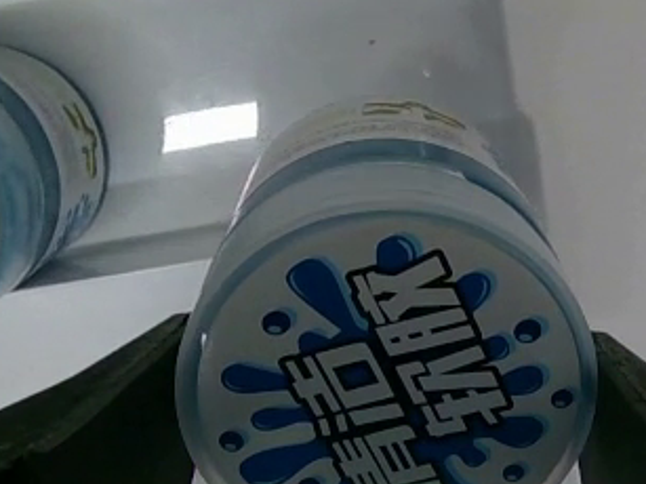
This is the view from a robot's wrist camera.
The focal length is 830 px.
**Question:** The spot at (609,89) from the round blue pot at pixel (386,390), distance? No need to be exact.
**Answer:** ~6 inches

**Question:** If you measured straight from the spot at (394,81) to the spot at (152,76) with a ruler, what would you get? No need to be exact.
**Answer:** ~3 inches

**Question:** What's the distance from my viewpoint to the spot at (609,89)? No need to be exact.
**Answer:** ~9 inches

